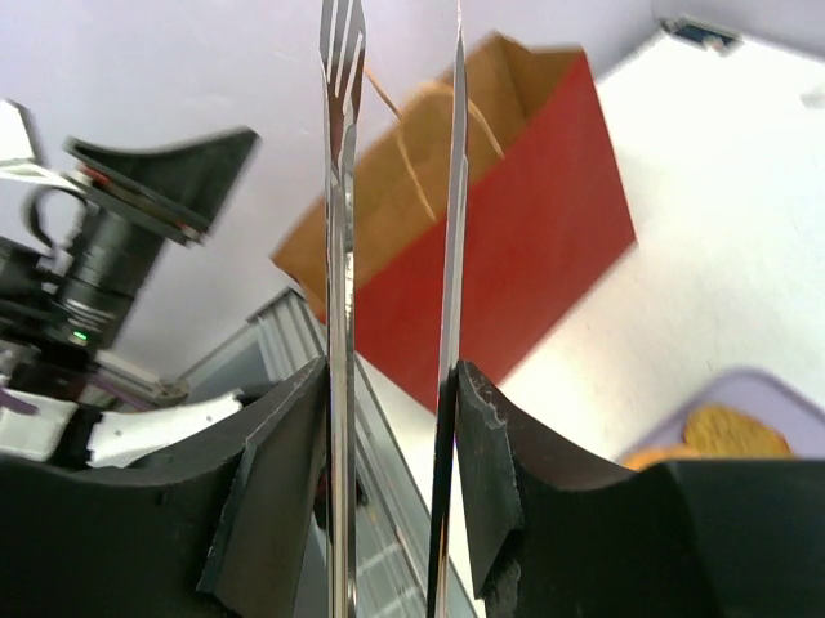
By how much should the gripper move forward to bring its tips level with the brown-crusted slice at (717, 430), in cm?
12.2
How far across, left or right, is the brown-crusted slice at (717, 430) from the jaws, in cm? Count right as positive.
27.6
